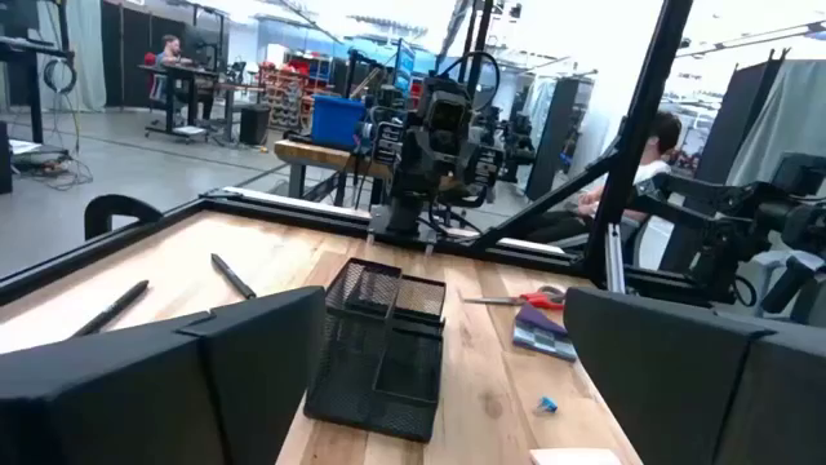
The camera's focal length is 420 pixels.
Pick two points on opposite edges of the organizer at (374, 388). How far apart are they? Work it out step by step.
True span ≈ 14.2 cm
Edges: (366, 429), (397, 269)
Apparent span = sqrt((397 - 366)^2 + (429 - 269)^2) = 163 px
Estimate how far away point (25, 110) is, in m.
3.448
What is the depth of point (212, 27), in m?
4.747
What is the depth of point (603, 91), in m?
4.364
